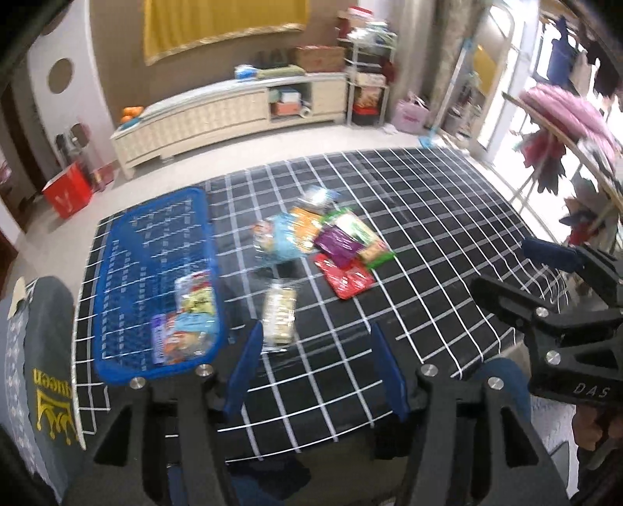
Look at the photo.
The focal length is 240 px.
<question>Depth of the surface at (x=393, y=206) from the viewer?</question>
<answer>The depth of the surface at (x=393, y=206) is 48.5 centimeters.</answer>
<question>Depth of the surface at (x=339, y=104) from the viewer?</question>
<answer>The depth of the surface at (x=339, y=104) is 155.7 centimeters.</answer>
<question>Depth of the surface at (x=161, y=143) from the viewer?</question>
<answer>The depth of the surface at (x=161, y=143) is 125.7 centimeters.</answer>
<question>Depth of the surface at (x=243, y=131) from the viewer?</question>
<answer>The depth of the surface at (x=243, y=131) is 147.1 centimeters.</answer>
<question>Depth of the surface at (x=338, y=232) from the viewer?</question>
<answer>The depth of the surface at (x=338, y=232) is 41.3 centimeters.</answer>
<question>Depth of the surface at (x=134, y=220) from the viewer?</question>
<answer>The depth of the surface at (x=134, y=220) is 30.2 centimeters.</answer>
